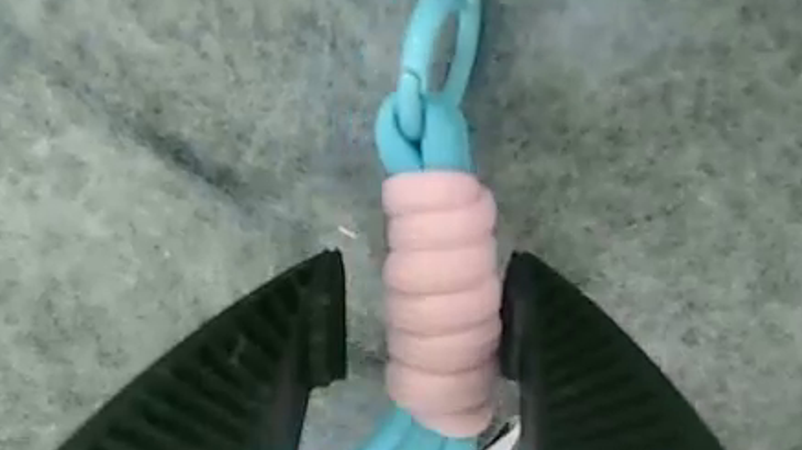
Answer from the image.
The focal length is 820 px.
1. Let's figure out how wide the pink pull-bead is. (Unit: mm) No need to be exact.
16 mm
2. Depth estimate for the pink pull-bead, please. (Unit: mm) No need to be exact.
116 mm
